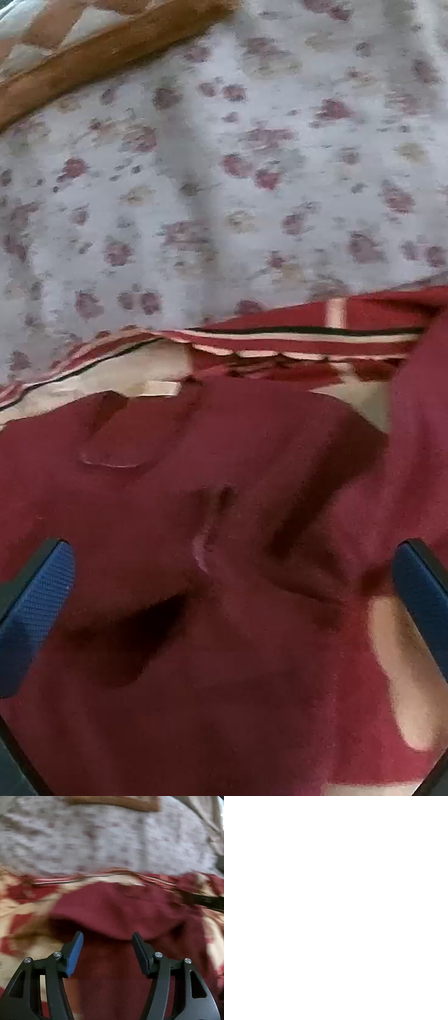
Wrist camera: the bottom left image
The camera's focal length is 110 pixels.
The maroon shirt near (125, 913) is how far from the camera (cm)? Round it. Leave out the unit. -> 22
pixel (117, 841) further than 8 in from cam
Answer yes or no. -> Yes.
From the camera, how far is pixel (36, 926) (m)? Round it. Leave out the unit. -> 0.18
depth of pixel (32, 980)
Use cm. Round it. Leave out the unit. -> 4
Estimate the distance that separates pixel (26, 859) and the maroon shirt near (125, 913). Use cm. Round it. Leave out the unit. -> 41
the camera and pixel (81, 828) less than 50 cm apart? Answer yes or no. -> Yes.
